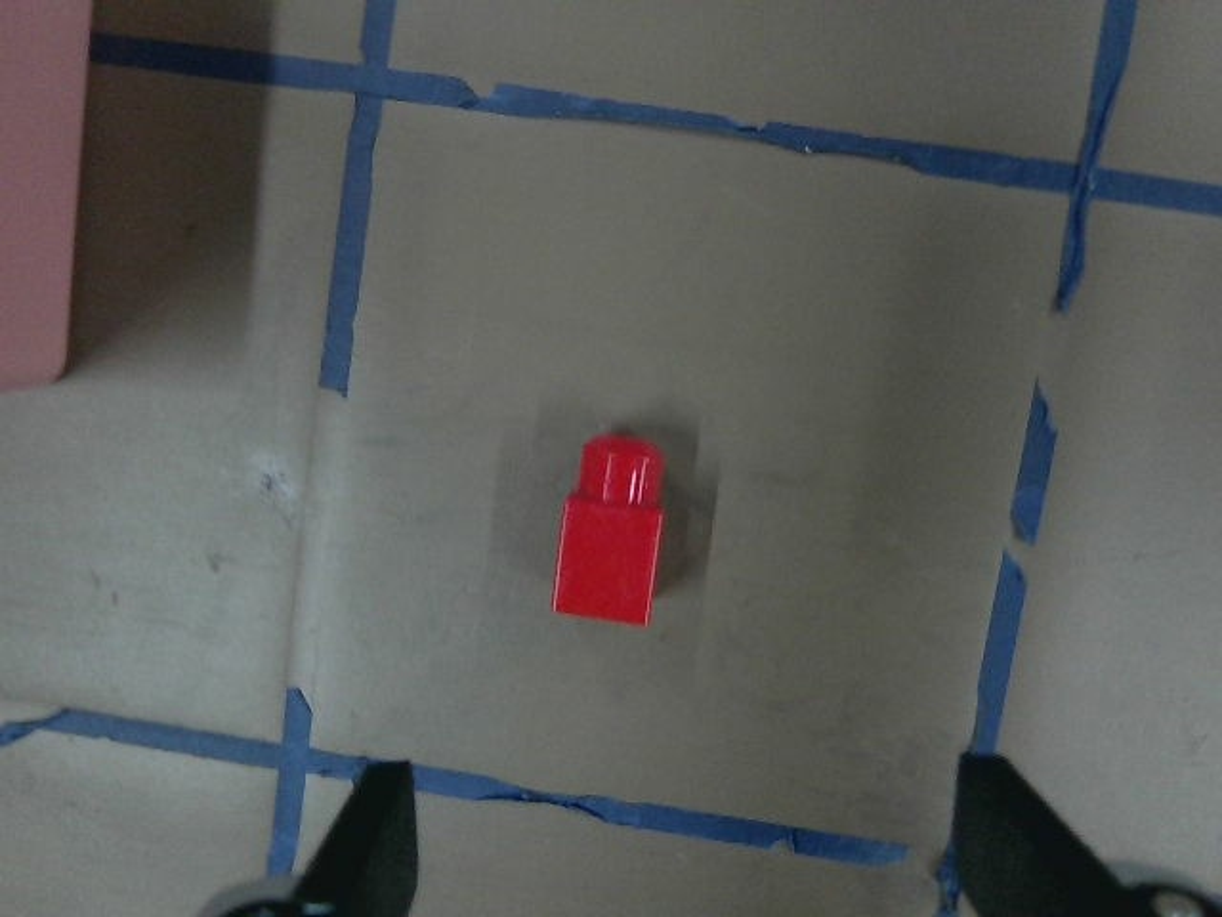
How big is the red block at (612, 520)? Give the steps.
Physical span ~ 5.7 cm
Edge pixels: (600, 618), (623, 436)
Span in pixels = sqrt((623 - 600)**2 + (618 - 436)**2) = 183 px
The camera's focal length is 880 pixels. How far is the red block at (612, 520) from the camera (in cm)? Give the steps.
Distance from the camera = focal length * physical span / span in pixels = 880 * 5.7 / 183 = 27.4 cm
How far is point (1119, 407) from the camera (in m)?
0.29
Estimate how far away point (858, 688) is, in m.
0.31
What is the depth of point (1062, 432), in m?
0.29
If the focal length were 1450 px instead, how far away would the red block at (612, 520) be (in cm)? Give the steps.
Distance from the camera = focal length * physical span / span in pixels = 1450 * 5.7 / 183 = 45.2 cm
